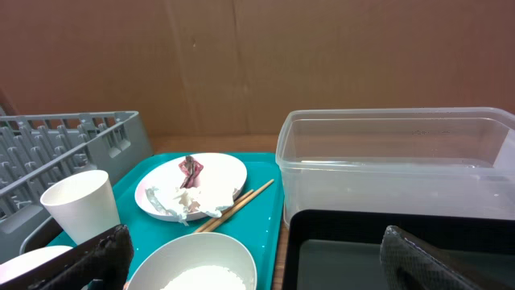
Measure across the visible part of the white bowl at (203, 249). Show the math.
Physical size: about 11.7 cm
Edges: (144, 261), (253, 261)
Apparent size = 253 - 144 = 109 px
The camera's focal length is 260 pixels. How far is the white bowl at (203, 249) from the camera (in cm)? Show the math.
Depth = focal length * physical size / apparent size = 260 * 11.7 / 109 = 27.9 cm
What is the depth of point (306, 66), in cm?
55.2
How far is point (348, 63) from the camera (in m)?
0.533
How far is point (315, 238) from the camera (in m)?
0.325
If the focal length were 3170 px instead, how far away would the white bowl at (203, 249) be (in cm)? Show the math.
Depth = focal length * physical size / apparent size = 3170 * 11.7 / 109 = 340.3 cm
